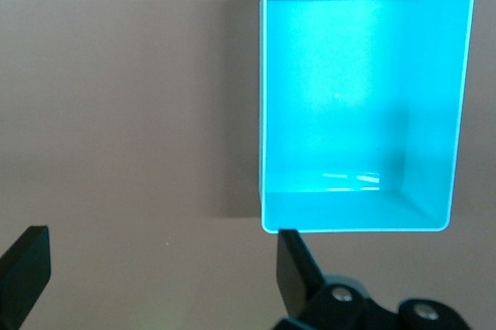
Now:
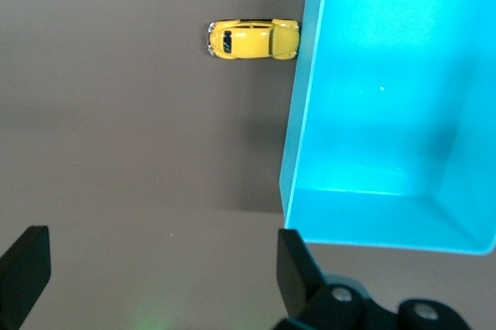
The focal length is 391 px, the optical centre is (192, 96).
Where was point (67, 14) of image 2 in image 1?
[68, 48]
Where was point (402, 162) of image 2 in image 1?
[367, 160]
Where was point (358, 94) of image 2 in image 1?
[320, 100]
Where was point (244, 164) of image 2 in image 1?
[228, 171]
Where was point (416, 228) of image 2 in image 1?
[381, 215]
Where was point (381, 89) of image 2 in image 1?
[339, 95]
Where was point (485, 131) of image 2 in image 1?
[429, 123]
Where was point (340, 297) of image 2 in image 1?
on the gripper
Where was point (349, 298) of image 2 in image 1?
on the gripper
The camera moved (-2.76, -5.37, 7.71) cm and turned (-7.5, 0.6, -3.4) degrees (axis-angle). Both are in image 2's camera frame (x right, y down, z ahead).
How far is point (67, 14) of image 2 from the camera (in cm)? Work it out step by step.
Match in image 1: (68, 48)
Lens distortion: small
Corrected for the turn = (68, 48) rotated by (7.5, -0.6, 3.4) degrees = (65, -13)
Parallax in y = -13 - 14 = -27 px
Pixels from centre = -13 - 96 = -109 px
Depth = (focal length × move down - pixels from centre × move ahead) / parallax = (391 × (-5.37) - (-109) × 7.71) / (-27) = (-2099.67 - (-840.39)) / (-27) = -1259.28 / (-27) = 46.6 cm
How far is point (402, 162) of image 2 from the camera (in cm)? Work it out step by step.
Match in image 1: (367, 160)
Lens distortion: small
Corrected for the turn = (367, 160) rotated by (7.5, -0.6, 3.4) degrees = (357, 118)
Parallax in x = 357 - 402 = -45 px
Pixels from centre = 357 - 192 = 165 px
Depth = (focal length × move right - pixels from centre × move ahead) / parallax = (391 × (-2.76) - 165 × 7.71) / (-45) = (-1079.16 - 1272.15) / (-45) = -2351.31 / (-45) = 52.3 cm
